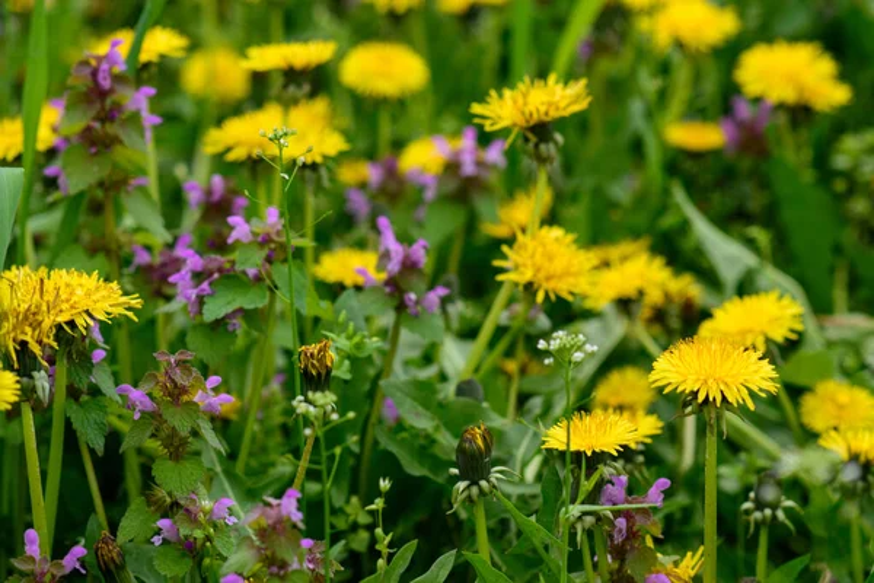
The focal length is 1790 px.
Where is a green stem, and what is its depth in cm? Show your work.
Pixel: (56, 445)
Endpoints: (48, 547), (61, 353)
Size in pixels = √((61 - 48)² + (547 - 353)²) = 194 px
Actual size ≈ 6.7 cm
Distance from the camera = focal length × actual size / size in pixels = 1790 × 6.7 / 194 = 61.8 cm
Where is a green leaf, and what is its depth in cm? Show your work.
Pixel: (233, 296)
Endpoints: (204, 305), (265, 286)
Size in pixels = √((265 - 204)² + (305 - 286)²) = 64 px
Actual size ≈ 2.3 cm
Distance from the camera = focal length × actual size / size in pixels = 1790 × 2.3 / 64 = 64.3 cm
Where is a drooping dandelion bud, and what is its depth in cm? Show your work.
Pixel: (316, 366)
Endpoints: (315, 391), (319, 341)
Size in pixels = √((319 - 315)² + (391 - 341)²) = 50 px
Actual size ≈ 1.7 cm
Distance from the camera = focal length × actual size / size in pixels = 1790 × 1.7 / 50 = 60.9 cm
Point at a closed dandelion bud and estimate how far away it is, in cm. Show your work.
Pixel: (475, 454)
Endpoints: (472, 483), (481, 421)
Size in pixels = √((481 - 472)² + (483 - 421)²) = 63 px
Actual size ≈ 2.0 cm
Distance from the camera = focal length × actual size / size in pixels = 1790 × 2.0 / 63 = 56.8 cm
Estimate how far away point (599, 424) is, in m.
0.59
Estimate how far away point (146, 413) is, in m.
0.61
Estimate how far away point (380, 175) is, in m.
0.93
